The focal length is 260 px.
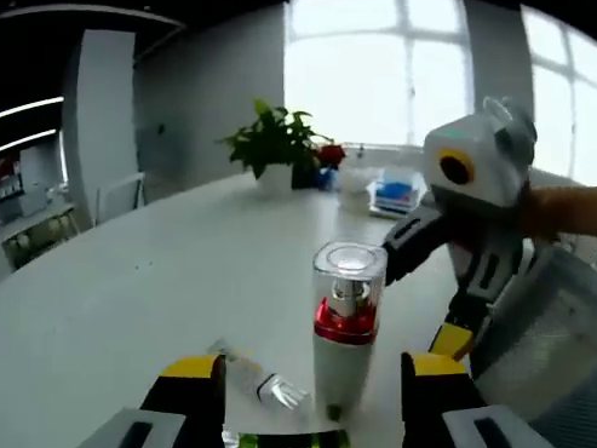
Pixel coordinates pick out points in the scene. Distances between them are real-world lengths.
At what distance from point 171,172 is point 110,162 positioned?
831mm

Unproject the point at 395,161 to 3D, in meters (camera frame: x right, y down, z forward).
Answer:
(0.795, -0.527, 1.978)

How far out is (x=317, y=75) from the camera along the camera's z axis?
6.715 ft

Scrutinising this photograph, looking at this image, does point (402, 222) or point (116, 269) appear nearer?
point (402, 222)

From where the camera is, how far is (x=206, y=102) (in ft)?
7.762

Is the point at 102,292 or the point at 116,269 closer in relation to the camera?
the point at 102,292

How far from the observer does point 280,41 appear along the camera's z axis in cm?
199.5

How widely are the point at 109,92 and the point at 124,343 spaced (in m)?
2.633

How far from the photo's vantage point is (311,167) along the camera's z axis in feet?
3.357

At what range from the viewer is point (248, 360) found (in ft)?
0.741

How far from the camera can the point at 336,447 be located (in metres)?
0.150

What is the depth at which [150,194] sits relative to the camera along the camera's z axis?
2.964 metres

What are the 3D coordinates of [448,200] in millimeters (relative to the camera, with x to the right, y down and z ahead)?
(117, -21, 175)

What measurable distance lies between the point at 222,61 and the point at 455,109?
2.274 metres

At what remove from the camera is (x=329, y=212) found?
76.0 centimetres

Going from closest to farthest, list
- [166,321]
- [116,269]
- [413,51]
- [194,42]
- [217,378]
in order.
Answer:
[217,378], [166,321], [116,269], [413,51], [194,42]

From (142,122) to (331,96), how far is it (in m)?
2.378

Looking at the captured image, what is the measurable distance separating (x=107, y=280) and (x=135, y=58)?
3.578 meters

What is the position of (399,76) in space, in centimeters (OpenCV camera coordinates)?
(85.0, -129.4, 183.6)

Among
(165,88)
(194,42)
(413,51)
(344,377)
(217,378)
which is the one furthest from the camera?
(165,88)

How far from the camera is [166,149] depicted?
2675 mm

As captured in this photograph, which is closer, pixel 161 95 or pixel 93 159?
pixel 93 159

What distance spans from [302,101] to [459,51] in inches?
61.58
